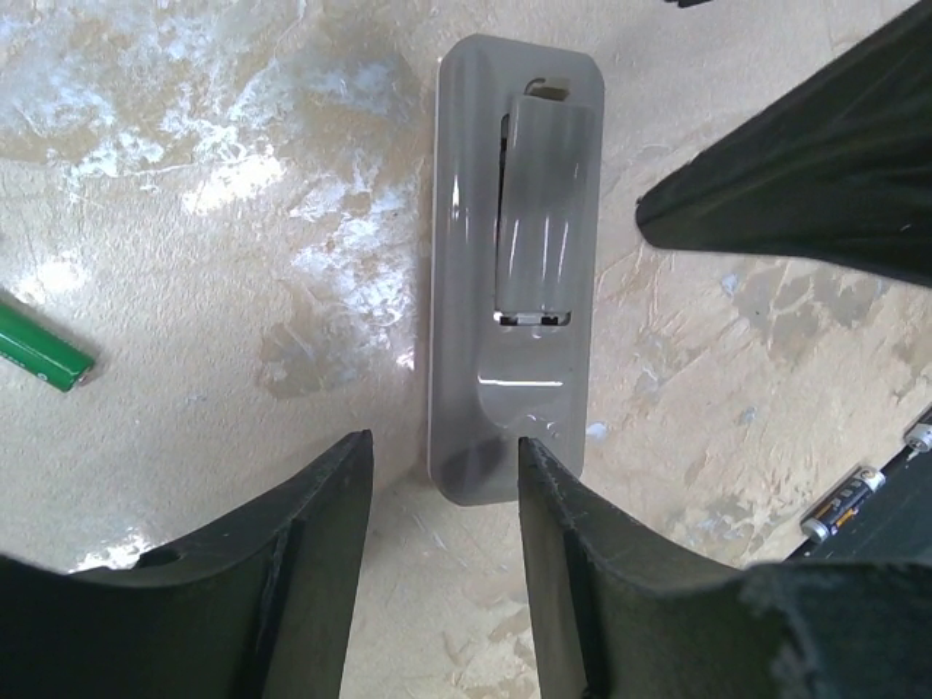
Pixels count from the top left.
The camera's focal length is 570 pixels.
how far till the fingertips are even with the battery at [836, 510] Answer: 2.9 centimetres
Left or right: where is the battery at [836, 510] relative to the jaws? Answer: right
